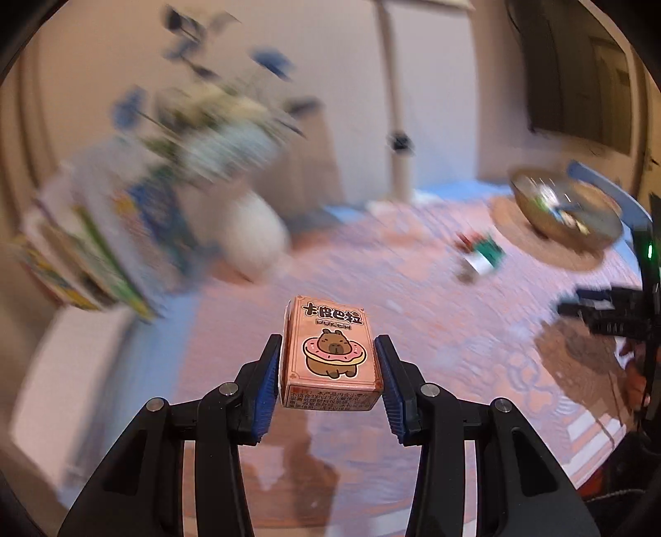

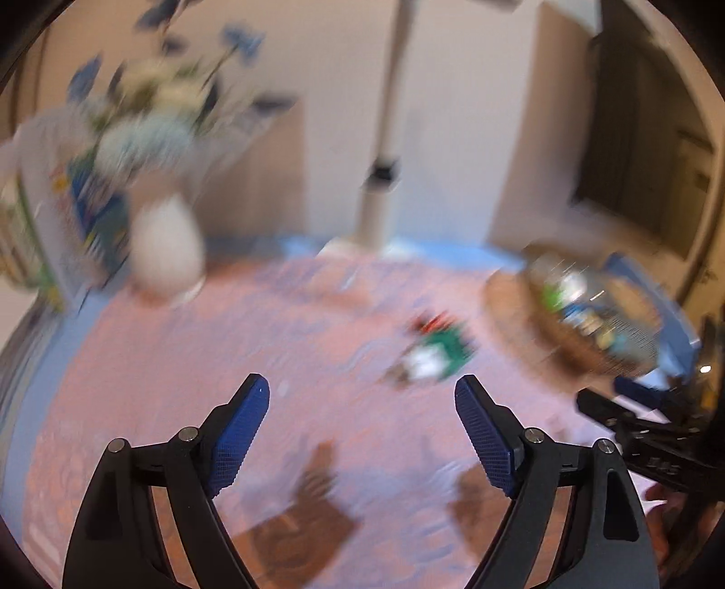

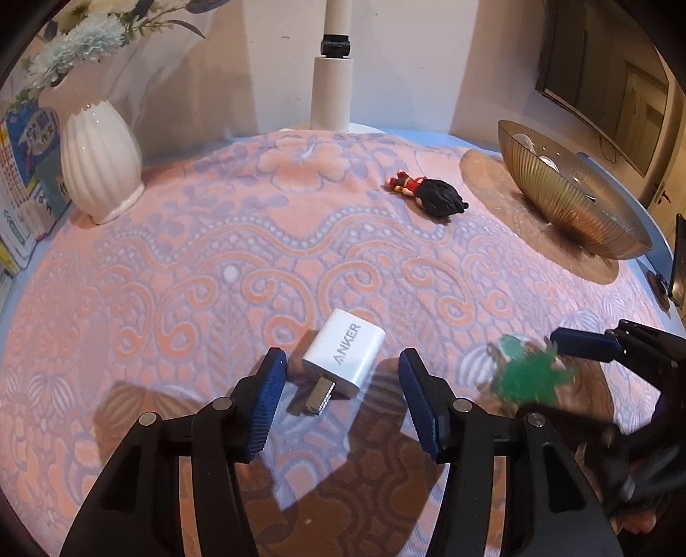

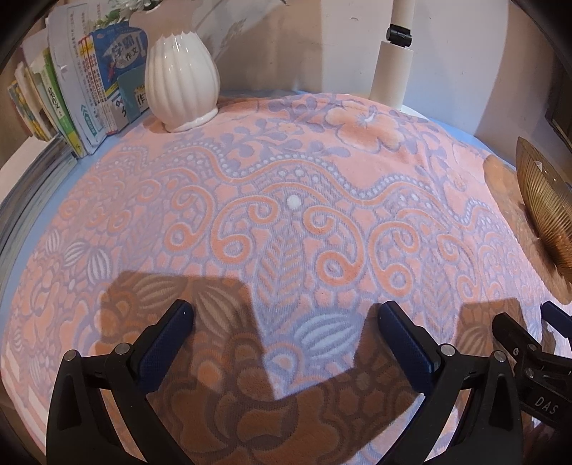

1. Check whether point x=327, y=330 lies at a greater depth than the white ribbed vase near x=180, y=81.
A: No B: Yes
A: No
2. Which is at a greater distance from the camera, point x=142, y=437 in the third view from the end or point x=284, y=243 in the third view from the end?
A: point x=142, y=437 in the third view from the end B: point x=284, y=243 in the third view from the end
B: point x=284, y=243 in the third view from the end
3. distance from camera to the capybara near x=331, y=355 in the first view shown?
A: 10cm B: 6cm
A: 10cm
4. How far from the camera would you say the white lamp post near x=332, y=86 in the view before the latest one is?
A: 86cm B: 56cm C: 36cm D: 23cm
D: 23cm
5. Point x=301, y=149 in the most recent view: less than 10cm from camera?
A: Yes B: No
B: No
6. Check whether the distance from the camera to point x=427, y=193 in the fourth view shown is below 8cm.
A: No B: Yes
A: No
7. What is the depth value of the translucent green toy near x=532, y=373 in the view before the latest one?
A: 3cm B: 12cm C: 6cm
B: 12cm
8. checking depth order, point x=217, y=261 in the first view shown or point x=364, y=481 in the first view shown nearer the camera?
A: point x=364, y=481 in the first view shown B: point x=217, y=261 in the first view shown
A: point x=364, y=481 in the first view shown
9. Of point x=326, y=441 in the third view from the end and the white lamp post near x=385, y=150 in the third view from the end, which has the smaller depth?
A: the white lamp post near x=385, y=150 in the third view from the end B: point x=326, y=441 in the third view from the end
B: point x=326, y=441 in the third view from the end
